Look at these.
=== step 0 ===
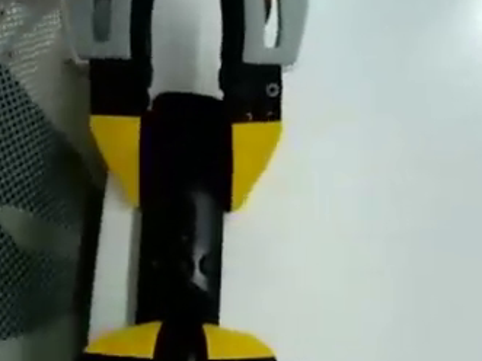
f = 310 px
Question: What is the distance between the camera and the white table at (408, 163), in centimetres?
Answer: About 18.5 centimetres

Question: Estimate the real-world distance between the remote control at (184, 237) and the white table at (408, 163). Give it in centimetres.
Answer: About 15.2 centimetres

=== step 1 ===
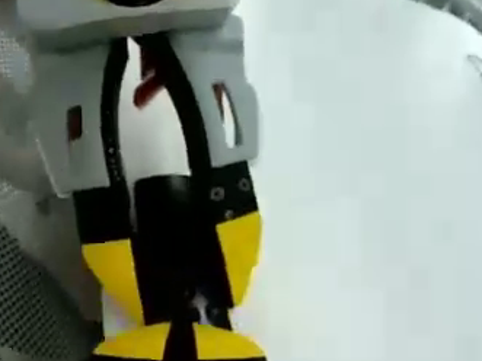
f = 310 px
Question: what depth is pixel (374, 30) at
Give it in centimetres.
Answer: About 43.2 centimetres

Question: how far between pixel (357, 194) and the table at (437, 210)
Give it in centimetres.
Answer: About 7.7 centimetres

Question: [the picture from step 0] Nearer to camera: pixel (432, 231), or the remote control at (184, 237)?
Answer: The remote control at (184, 237)

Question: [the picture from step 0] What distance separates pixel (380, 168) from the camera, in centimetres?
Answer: About 17.9 centimetres

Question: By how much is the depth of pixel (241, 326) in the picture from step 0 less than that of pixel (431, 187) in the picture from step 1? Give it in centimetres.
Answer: 8.4 centimetres

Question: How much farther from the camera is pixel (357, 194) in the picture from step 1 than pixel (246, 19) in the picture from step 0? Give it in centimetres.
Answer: 10.8 centimetres

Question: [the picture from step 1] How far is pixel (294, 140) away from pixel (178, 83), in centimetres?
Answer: About 13.3 centimetres

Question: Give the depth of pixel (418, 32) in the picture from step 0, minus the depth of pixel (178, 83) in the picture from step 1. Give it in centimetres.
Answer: 11.8 centimetres

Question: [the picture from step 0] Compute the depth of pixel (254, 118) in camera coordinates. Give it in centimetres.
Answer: About 12.0 centimetres

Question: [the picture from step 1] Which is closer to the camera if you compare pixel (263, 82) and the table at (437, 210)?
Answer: The table at (437, 210)

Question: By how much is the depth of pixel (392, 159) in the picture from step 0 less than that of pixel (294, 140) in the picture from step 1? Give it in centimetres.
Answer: 4.8 centimetres

